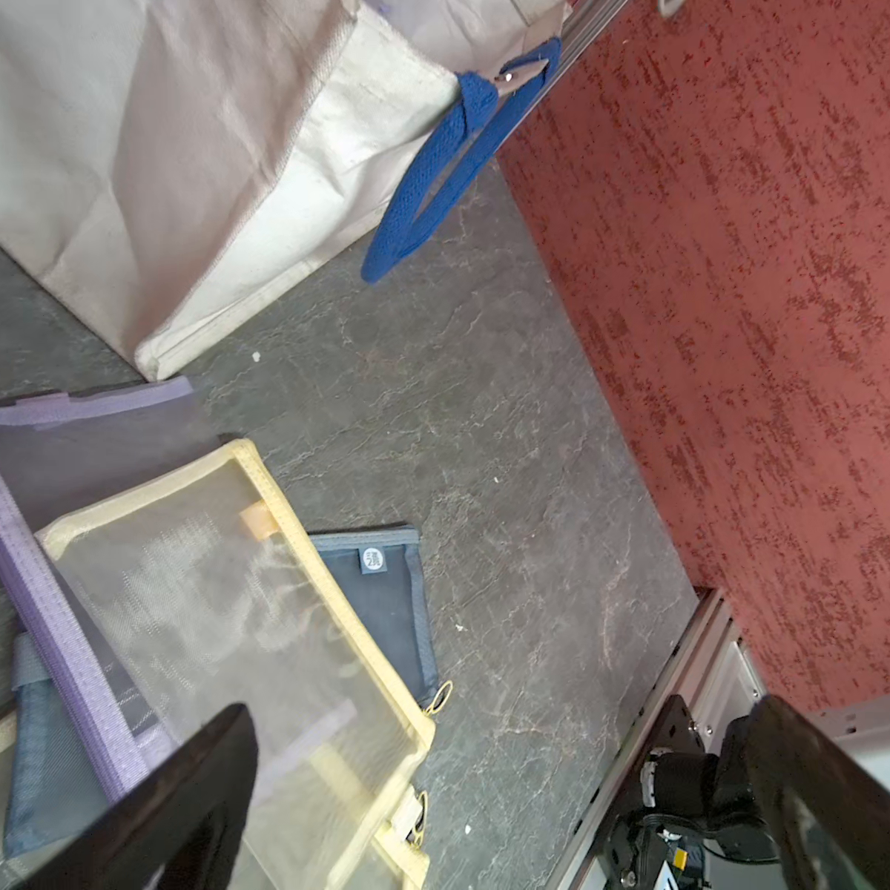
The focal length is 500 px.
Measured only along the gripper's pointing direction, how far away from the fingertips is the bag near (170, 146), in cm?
Estimated 19.7 cm.
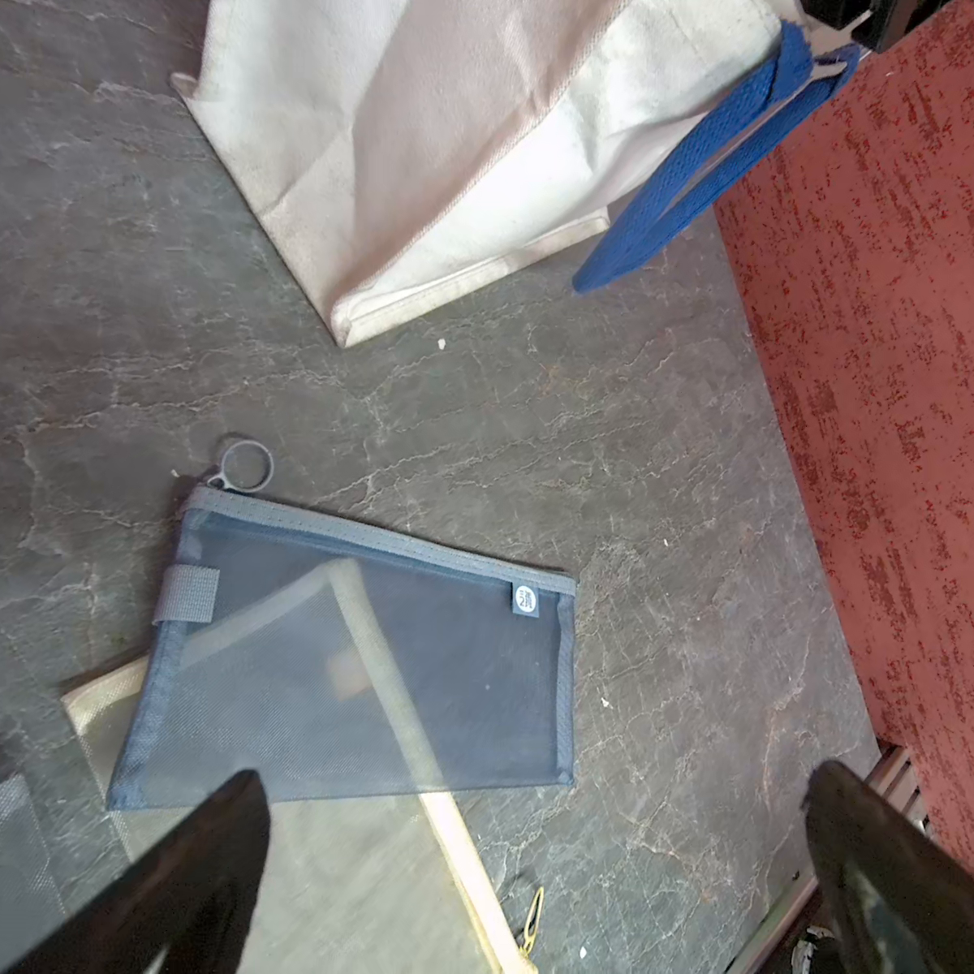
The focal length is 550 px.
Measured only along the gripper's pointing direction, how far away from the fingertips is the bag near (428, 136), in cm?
Estimated 21.1 cm.
